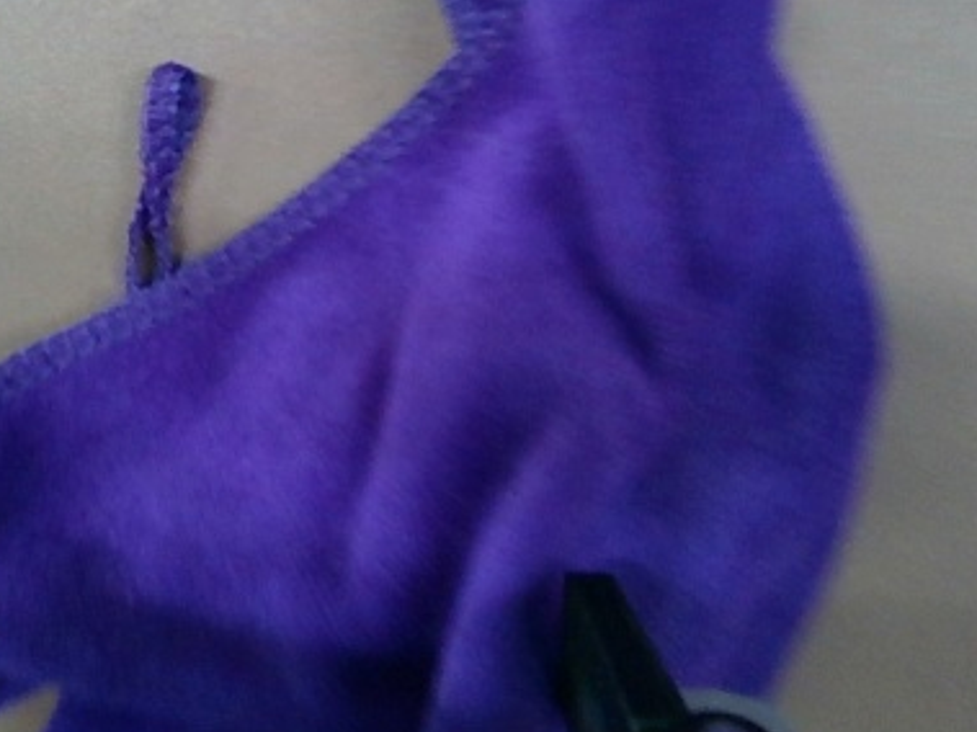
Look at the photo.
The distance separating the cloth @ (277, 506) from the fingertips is 22 millimetres.
